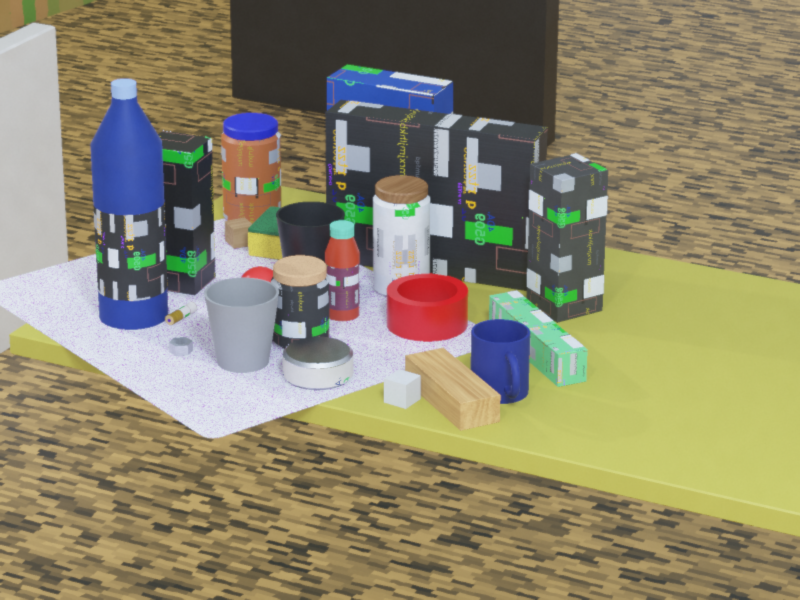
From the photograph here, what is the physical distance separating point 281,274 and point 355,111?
1.031 feet

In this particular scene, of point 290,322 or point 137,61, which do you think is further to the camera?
point 137,61

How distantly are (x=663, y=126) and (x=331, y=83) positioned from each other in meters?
2.66

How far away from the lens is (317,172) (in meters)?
5.61

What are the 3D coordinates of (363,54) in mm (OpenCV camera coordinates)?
(-87, -586, 5855)

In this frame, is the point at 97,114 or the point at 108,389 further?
the point at 97,114

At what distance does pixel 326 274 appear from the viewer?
3004 mm

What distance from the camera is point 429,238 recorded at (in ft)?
10.35

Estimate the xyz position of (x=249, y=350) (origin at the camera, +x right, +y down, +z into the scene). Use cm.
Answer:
(-18.1, 6.1, 294.5)

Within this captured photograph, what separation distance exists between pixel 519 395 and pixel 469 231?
0.36 m

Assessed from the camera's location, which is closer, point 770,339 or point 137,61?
point 770,339

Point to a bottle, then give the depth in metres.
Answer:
(129, 215), 3.010 metres

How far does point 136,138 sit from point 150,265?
0.17 m

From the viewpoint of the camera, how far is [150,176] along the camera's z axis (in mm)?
3003

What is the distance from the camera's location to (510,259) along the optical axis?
3.18 metres

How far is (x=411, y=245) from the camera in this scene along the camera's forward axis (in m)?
3.13

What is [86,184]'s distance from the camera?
217.89 inches

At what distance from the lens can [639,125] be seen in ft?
19.38
